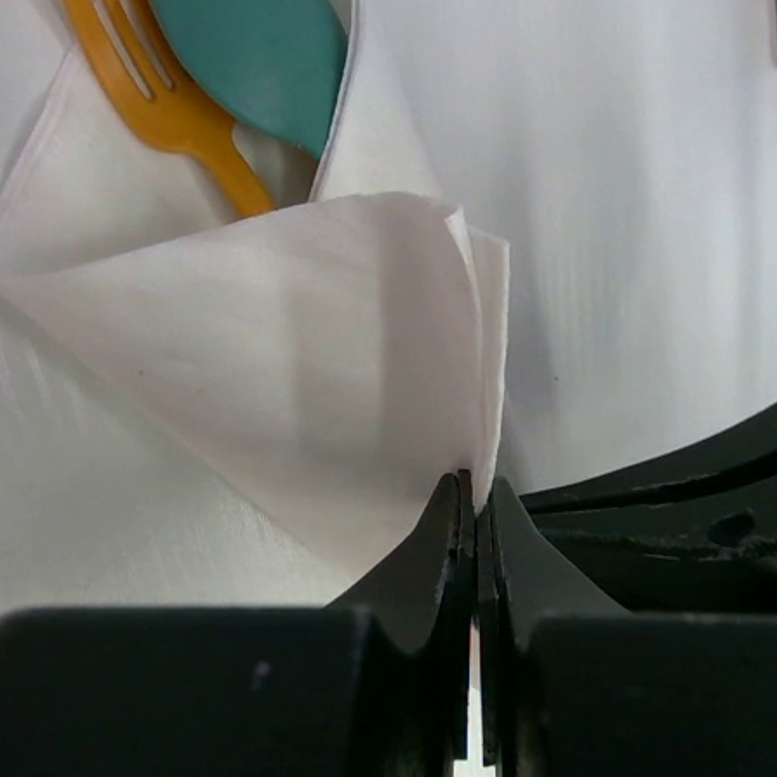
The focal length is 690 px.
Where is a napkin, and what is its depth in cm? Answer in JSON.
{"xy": [318, 341], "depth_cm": 13.8}
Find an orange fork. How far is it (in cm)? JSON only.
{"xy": [176, 119], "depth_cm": 13.6}
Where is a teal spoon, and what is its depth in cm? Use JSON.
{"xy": [265, 53], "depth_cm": 13.4}
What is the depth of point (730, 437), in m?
0.157
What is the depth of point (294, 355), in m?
0.138
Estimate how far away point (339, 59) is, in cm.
14.3
